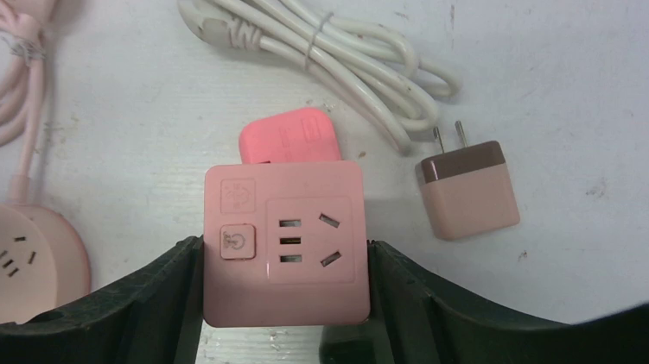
A caption banner slides in from one edge of the photo. From which edge, top or bottom, must it come to cover the brown adapter at (469, 202) before the pink adapter at (286, 278)? Answer: Top.
Comparing closeness to the camera, which of these claims is a mistake: the brown adapter at (469, 202) is nearer or the pink adapter at (286, 278) is nearer? Answer: The brown adapter is nearer.
If the two were slid sideways, each keeping its distance from the camera, until they overlapped in the picture, which of the brown adapter at (469, 202) or the pink adapter at (286, 278) would be on top? Answer: The pink adapter.
